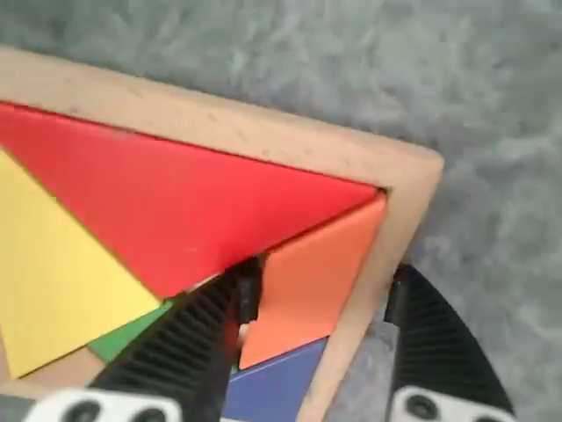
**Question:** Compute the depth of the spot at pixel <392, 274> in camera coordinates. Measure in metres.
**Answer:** 0.123

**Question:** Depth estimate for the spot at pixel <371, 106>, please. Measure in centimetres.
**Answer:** 10.0

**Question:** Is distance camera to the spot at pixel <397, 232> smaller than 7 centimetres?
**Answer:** No.

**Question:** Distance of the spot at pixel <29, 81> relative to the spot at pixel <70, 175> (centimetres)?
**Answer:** 2.5

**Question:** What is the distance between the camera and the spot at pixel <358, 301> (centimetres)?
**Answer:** 12.9

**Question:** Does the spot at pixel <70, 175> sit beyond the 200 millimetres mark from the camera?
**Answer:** No.

